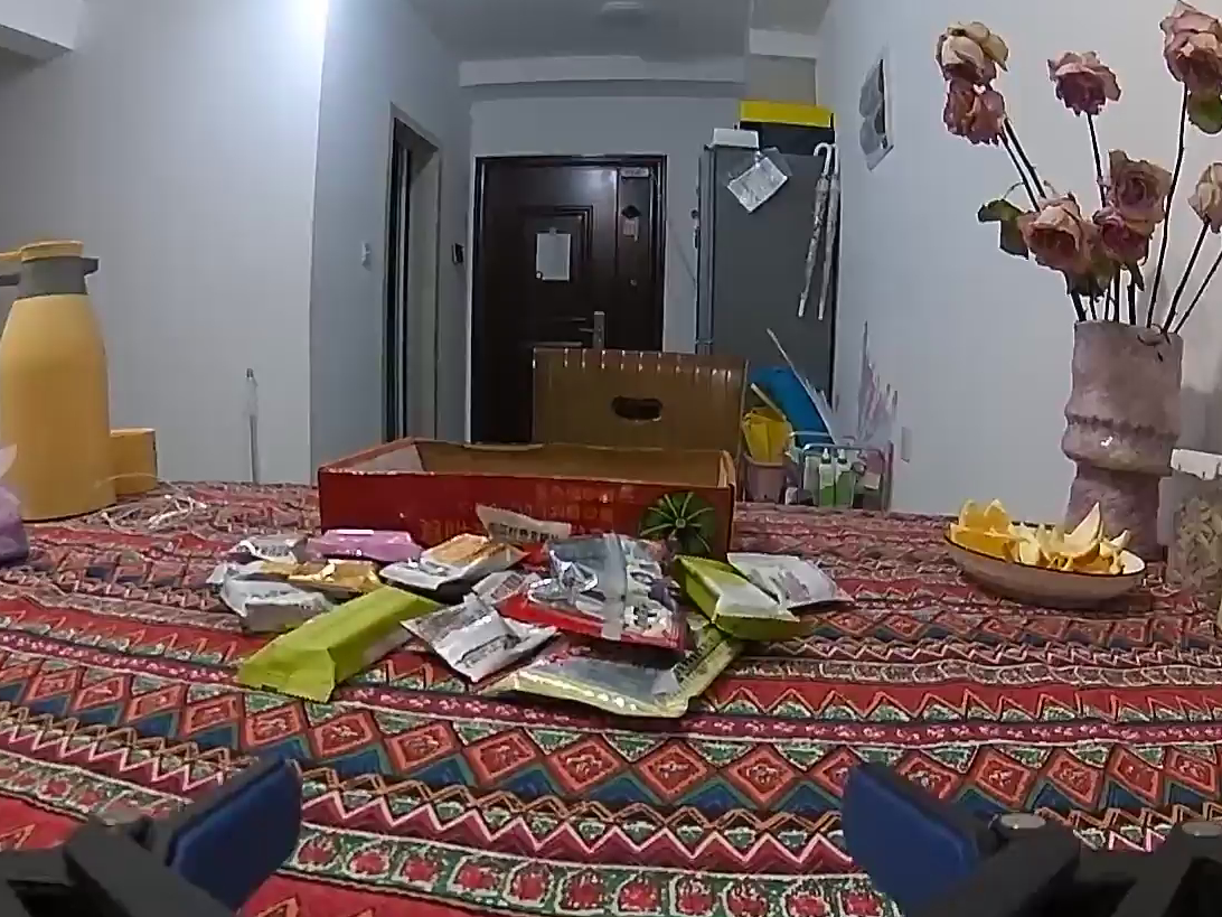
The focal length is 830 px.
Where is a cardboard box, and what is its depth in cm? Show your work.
Location: (425, 488)
Edges: (318, 487), (733, 505)
Span in pixels = sqrt((733 - 318)**2 + (505 - 487)**2) = 415 px
Physical span ~ 32.0 cm
Depth = focal length * physical span / span in pixels = 830 * 32.0 / 415 = 64.0 cm
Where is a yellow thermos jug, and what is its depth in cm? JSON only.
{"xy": [46, 377], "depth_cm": 74.5}
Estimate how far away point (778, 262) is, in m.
3.099
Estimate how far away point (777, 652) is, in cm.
47.1
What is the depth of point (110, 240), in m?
2.923
